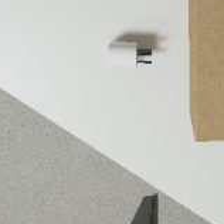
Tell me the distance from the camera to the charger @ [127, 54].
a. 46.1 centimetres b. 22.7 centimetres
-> a
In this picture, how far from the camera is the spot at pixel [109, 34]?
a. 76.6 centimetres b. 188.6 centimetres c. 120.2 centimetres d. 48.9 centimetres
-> d
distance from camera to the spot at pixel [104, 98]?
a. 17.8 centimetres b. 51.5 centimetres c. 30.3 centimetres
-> b
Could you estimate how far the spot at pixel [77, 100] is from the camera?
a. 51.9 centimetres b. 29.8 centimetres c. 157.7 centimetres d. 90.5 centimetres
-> a
